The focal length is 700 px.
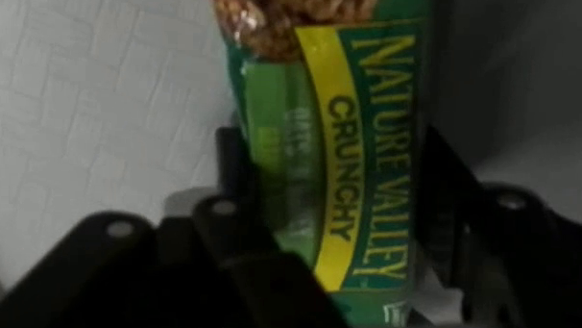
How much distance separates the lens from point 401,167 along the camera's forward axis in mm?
149

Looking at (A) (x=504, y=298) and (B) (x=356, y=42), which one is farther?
(B) (x=356, y=42)

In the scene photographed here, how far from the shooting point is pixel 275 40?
13.4 cm

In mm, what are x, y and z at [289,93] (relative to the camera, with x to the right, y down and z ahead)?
(0, -14, 139)

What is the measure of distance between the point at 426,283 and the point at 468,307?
5.0 cm

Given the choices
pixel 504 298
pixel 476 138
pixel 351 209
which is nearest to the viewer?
pixel 504 298

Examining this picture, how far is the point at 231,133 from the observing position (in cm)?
16.1

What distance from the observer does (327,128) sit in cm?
14.3

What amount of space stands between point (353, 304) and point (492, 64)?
62 mm

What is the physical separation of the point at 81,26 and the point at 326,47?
5.8 centimetres

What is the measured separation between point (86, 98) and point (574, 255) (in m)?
0.108

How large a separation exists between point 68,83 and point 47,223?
0.042 metres

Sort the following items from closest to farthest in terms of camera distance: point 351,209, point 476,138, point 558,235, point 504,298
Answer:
point 504,298 → point 558,235 → point 351,209 → point 476,138

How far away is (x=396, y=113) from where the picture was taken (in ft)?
0.469

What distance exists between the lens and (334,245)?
0.155 m

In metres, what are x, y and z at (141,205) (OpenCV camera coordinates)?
(-0.039, 0.011, 0.181)

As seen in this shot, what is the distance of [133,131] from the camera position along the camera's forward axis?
169 mm

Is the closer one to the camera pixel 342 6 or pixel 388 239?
pixel 342 6

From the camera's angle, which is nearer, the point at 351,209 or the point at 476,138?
the point at 351,209

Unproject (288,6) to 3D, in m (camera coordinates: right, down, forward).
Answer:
(-0.001, -0.030, 0.132)

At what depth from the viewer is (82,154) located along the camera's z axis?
172 mm

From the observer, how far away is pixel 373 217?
153mm
